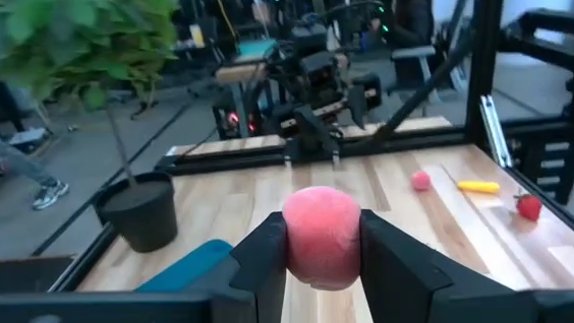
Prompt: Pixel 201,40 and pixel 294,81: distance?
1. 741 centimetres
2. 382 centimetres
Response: 2

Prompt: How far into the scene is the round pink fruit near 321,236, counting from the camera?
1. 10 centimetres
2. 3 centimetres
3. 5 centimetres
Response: 1

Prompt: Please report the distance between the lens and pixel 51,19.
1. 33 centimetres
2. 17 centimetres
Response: 1

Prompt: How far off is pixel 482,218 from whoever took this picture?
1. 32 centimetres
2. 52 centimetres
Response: 2

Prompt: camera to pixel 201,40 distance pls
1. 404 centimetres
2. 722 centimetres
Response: 1

